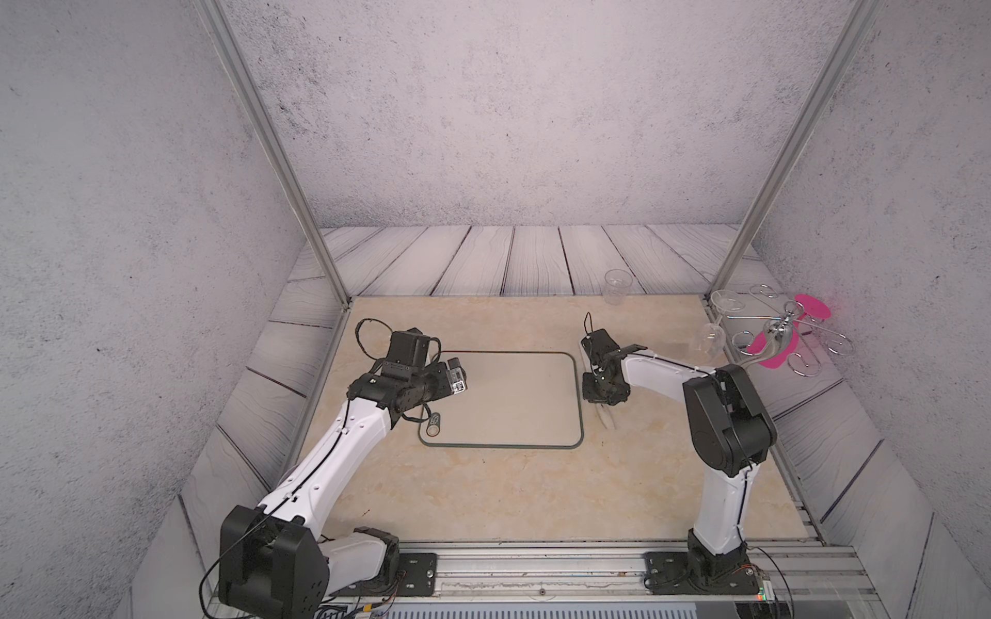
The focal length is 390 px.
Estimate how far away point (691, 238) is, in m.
1.108
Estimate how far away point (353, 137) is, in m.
0.901
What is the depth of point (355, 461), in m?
0.499
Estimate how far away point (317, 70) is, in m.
0.801
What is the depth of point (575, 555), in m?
0.780
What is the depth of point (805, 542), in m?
0.803
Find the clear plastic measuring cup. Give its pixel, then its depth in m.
(618, 281), 1.221 m
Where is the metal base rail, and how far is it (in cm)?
(790, 570), 75.7 cm
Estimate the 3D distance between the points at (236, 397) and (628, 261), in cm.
104.6
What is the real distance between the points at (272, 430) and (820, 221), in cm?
131.2
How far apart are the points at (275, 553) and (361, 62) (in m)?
0.864
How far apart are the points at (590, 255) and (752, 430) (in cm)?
71.9
